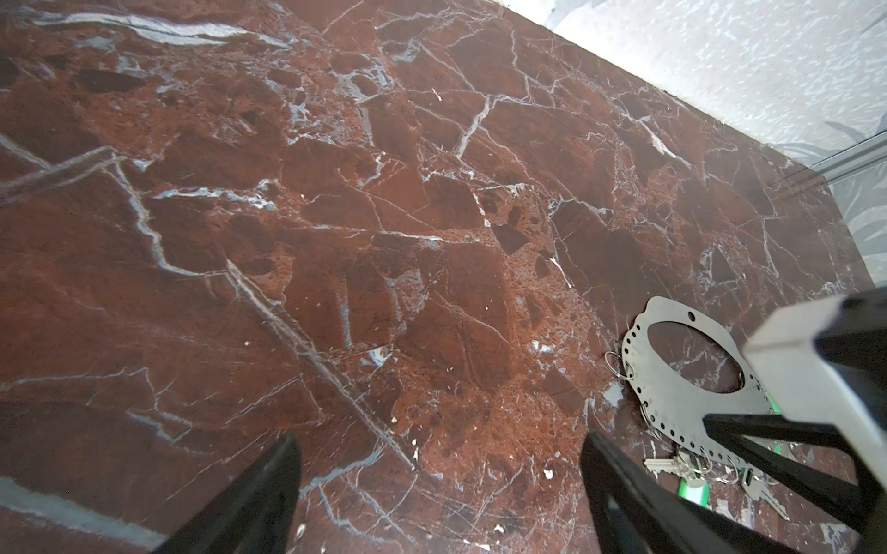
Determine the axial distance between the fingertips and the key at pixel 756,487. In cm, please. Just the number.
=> 8.7
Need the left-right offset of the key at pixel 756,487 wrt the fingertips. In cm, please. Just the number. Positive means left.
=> -25.3
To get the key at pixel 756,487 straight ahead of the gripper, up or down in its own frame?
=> down
